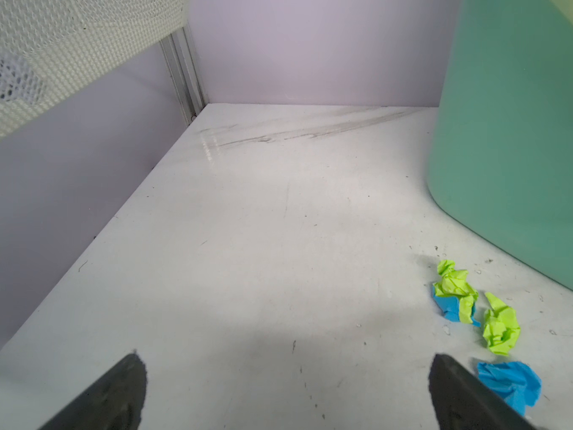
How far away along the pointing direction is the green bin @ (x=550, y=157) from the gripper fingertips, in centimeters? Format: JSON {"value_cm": 8.4}
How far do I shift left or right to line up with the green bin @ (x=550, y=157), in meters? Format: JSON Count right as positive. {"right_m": 0.140}
